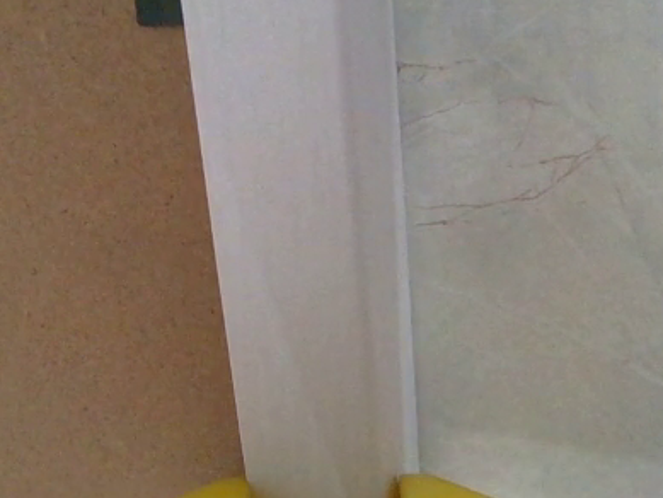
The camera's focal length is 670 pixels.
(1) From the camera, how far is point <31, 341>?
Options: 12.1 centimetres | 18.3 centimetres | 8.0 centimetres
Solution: 12.1 centimetres
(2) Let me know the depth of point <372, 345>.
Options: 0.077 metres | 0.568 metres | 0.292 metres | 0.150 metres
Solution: 0.077 metres
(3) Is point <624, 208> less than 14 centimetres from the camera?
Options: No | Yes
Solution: Yes
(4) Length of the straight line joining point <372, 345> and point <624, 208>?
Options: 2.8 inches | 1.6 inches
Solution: 1.6 inches
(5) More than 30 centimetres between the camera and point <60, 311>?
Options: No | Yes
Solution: No
